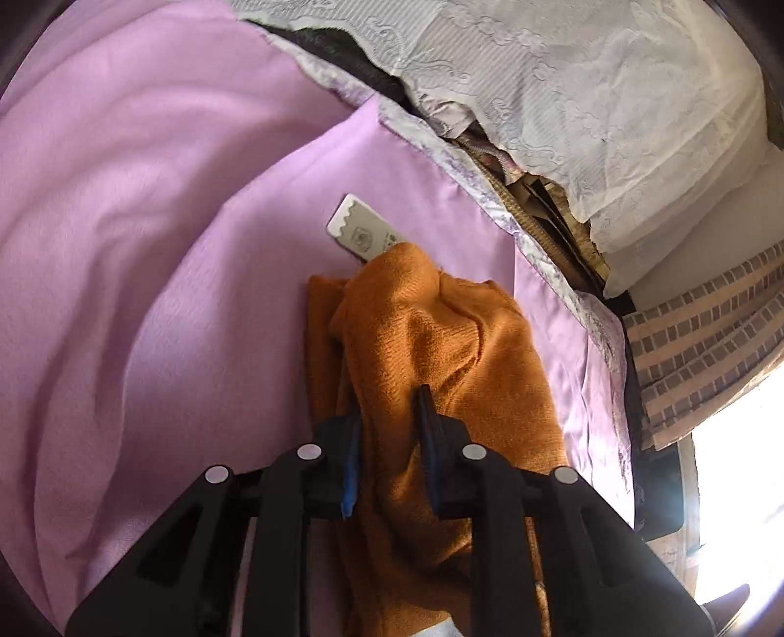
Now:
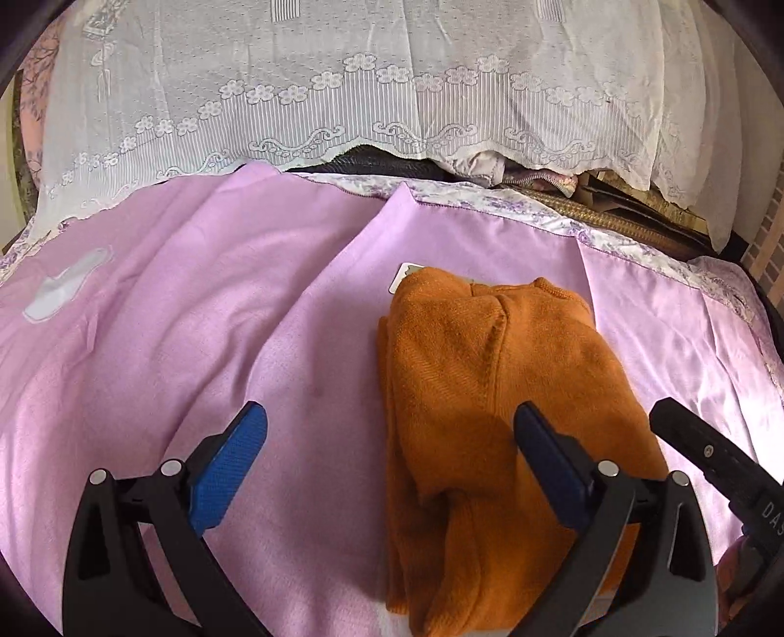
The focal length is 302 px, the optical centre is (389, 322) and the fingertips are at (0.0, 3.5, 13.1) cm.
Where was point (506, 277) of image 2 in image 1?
[445, 253]
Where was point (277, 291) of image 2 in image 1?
[179, 187]
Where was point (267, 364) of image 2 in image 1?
[156, 341]
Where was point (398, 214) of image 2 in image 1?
[360, 129]
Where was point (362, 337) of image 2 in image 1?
[290, 294]
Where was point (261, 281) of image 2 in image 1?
[163, 165]
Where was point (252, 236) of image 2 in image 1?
[173, 85]
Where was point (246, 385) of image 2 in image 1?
[123, 380]
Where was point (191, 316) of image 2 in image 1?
[44, 213]
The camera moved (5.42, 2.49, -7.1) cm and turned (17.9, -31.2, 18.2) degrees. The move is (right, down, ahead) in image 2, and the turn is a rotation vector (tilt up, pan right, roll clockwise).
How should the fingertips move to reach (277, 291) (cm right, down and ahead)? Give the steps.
In image 1: (179, 187)
Lens distortion: too large to triangulate
Depth by eye ≈ 22.5 cm
Right of the camera ≈ -8.8 cm
Down from the camera ≈ -2.4 cm
From the fingertips = (right, down, depth) − fingertips = (-8.8, -2.4, 22.5) − (0.0, 3.5, 13.1) = (-8.8, -5.9, 9.4) cm
Would the fingertips close on that exact spot? no
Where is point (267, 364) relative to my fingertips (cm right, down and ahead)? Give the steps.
In image 1: (156, 341)
Lens distortion: too large to triangulate
Depth by eye ≈ 16.5 cm
Right of the camera ≈ -7.1 cm
Down from the camera ≈ 2.5 cm
From the fingertips = (right, down, depth) − fingertips = (-7.1, 2.5, 16.5) − (0.0, 3.5, 13.1) = (-7.1, -1.0, 3.4) cm
Would the fingertips close on that exact spot? no
